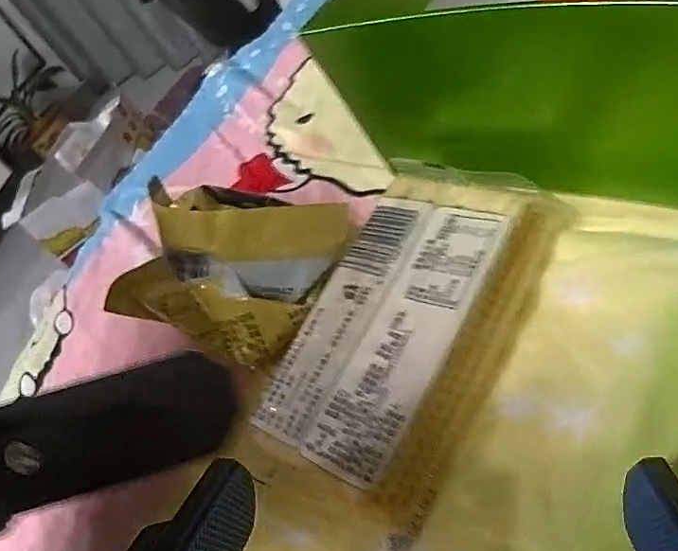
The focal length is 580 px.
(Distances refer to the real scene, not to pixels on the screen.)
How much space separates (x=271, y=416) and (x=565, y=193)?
0.371ft

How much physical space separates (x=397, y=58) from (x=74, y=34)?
7.159 feet

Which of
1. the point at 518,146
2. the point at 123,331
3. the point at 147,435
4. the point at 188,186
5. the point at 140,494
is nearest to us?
the point at 147,435

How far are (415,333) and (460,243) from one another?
1.16 inches

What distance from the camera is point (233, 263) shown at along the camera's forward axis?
0.173m

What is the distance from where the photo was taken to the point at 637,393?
128 mm

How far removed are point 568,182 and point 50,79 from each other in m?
2.289

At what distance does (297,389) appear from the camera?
165 mm

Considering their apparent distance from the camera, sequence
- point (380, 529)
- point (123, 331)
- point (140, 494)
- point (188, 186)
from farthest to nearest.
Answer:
point (188, 186) → point (123, 331) → point (140, 494) → point (380, 529)

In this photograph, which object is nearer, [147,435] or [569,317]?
[147,435]

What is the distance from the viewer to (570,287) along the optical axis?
0.512 ft

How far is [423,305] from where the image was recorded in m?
0.157

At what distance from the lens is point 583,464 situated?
0.126m

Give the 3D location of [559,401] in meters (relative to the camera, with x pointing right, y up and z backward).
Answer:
(0.056, -0.032, -0.139)

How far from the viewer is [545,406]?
0.460 feet

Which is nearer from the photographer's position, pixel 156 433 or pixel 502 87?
pixel 156 433

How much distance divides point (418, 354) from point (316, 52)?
0.327 ft

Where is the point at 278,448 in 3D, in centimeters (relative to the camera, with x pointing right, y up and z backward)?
(-1.8, -4.7, -15.7)

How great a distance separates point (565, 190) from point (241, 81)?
0.209 metres

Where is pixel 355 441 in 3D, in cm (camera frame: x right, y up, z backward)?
(0.4, -4.2, -14.4)

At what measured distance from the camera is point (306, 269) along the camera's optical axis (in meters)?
0.178

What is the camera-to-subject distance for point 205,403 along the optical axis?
9.5 cm

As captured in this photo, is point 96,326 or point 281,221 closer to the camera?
point 281,221
